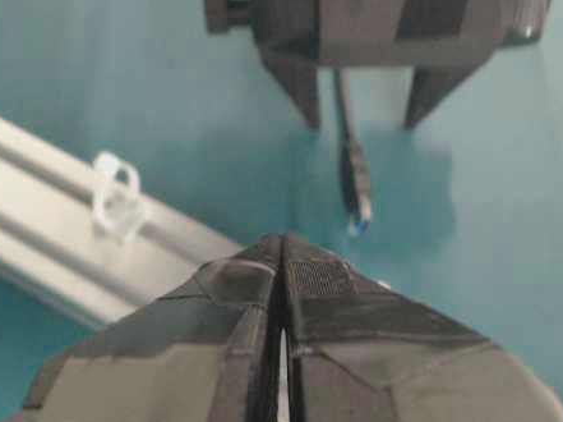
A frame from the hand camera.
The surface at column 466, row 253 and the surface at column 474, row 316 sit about 1.3 inches from each other.
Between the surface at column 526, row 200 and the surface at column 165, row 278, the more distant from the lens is the surface at column 526, row 200.
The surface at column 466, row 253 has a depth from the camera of 15.4 inches.
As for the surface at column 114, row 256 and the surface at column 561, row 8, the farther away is the surface at column 561, row 8.
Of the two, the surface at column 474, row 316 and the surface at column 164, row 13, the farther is the surface at column 164, row 13.
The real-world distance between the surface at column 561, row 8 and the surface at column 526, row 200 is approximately 5.5 inches.
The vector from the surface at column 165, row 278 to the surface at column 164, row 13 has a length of 7.2 inches.
